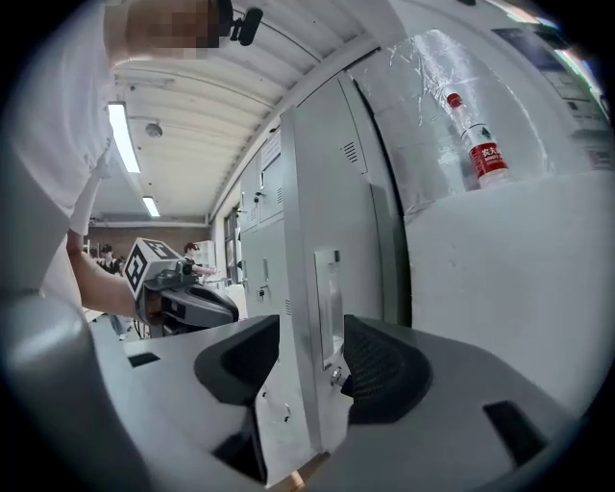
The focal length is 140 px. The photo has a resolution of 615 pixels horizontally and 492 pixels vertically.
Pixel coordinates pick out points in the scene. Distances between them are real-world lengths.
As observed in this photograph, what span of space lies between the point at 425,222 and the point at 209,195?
3946mm

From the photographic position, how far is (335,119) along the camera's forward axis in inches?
14.13

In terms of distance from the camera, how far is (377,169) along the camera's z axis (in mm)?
287

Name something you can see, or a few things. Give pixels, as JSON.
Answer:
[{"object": "open locker door", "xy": [331, 192]}]

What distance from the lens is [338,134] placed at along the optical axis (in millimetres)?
357

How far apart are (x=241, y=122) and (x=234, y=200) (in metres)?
1.935

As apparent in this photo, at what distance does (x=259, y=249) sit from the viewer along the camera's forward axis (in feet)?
2.312

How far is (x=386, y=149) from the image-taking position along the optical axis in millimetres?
322

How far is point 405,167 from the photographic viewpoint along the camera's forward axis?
29.6 centimetres

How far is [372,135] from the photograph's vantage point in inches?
11.67

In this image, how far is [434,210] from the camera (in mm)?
175

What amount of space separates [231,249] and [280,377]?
3.495 metres

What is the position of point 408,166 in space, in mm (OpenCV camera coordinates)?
(245, -193, 289)

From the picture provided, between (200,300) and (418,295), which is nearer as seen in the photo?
(200,300)

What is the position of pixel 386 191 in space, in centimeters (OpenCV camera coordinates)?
(16.7, -11.5, 28.0)

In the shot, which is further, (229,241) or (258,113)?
(229,241)

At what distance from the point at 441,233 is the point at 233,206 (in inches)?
153.71

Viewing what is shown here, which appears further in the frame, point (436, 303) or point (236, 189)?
point (236, 189)
